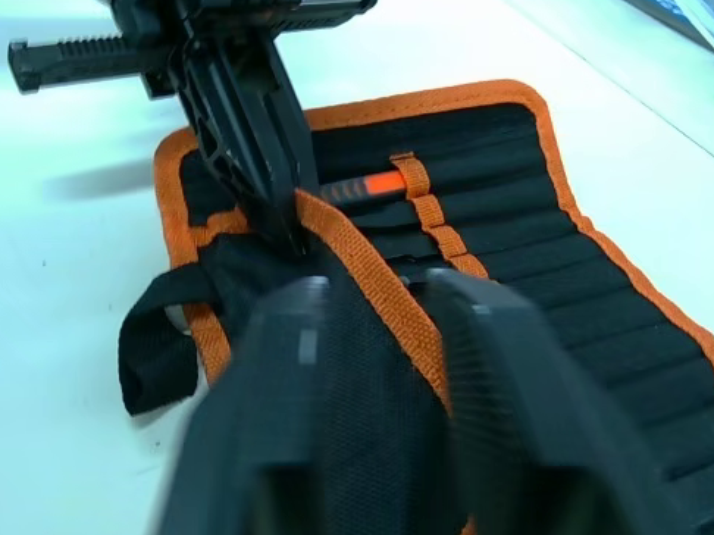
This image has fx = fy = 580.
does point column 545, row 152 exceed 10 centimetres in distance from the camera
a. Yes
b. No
a
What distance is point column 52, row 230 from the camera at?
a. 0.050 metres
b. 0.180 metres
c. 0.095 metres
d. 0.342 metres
b
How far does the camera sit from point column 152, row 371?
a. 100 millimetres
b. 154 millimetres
b
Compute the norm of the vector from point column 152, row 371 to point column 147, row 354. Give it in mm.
6 millimetres
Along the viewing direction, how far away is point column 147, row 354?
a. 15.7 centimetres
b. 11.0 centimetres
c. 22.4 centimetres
a
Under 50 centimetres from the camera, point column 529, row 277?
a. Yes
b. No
a
